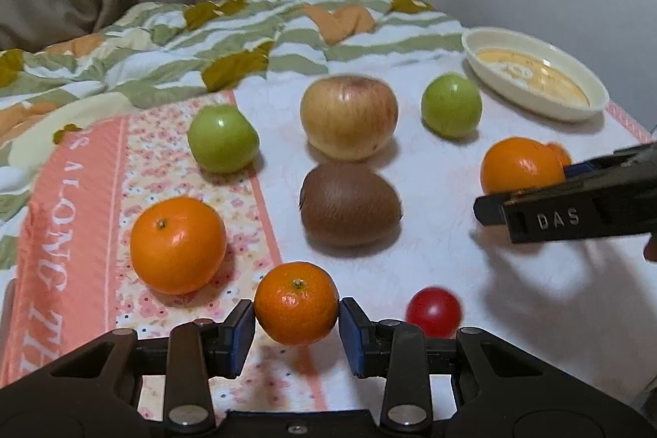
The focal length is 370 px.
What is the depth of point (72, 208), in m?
0.259
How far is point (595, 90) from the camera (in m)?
0.336
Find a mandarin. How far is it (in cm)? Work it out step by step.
Location: (179, 239)
Endpoints: (178, 197), (178, 294)
Size in pixels = 294 - 197 = 97 px
True size ≈ 5.5 cm
Depth = focal length * true size / size in pixels = 370 * 5.5 / 97 = 21.0 cm
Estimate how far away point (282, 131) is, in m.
0.313
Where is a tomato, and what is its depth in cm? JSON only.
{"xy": [436, 309], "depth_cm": 17.6}
